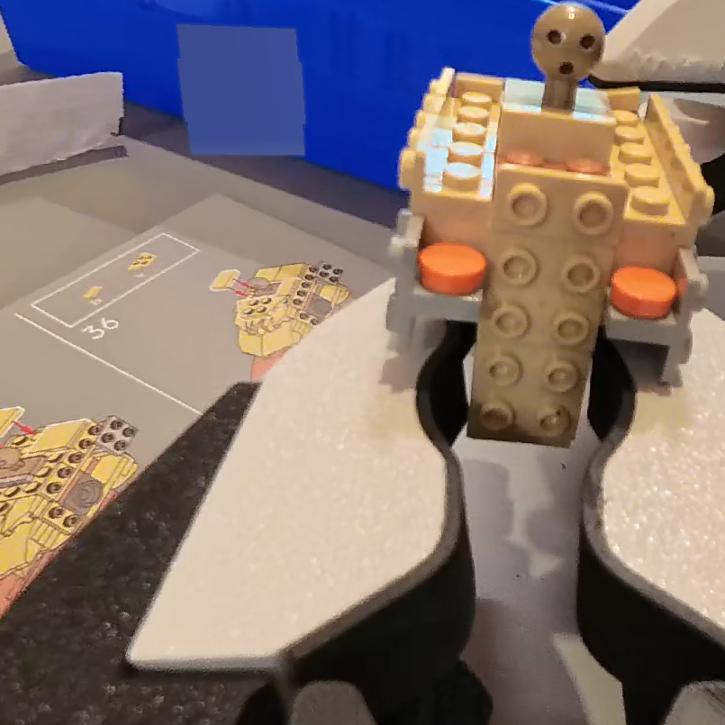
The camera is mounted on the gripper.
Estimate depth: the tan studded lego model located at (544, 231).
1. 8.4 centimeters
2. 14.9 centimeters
1
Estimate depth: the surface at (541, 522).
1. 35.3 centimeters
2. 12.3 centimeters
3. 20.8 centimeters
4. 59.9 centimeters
3
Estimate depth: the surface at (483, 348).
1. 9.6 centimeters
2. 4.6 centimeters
1
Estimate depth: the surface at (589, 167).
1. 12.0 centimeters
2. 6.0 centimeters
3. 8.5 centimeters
3
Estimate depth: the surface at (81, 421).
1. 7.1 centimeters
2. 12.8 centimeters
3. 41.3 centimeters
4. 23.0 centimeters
4
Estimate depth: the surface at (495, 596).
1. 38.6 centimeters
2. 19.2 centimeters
2
